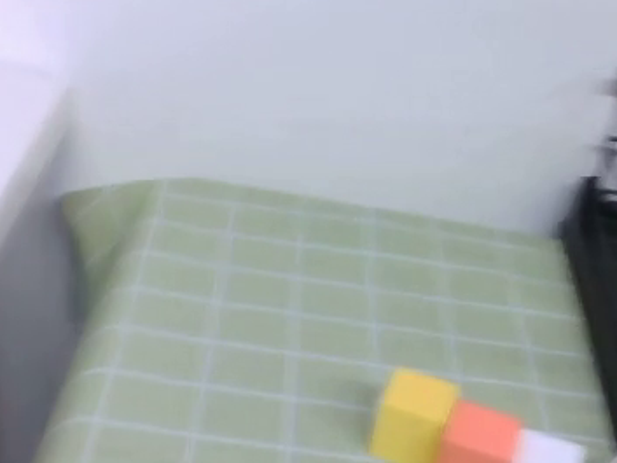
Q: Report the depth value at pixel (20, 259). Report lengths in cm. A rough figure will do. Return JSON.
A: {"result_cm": 84}
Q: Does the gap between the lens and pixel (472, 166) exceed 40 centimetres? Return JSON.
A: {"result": true}
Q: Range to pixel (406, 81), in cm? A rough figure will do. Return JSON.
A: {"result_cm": 75}
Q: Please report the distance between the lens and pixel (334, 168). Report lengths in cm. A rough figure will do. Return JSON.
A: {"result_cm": 78}
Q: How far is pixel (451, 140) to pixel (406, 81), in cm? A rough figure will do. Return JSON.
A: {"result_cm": 6}
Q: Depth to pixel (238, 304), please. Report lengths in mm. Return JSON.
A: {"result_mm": 644}
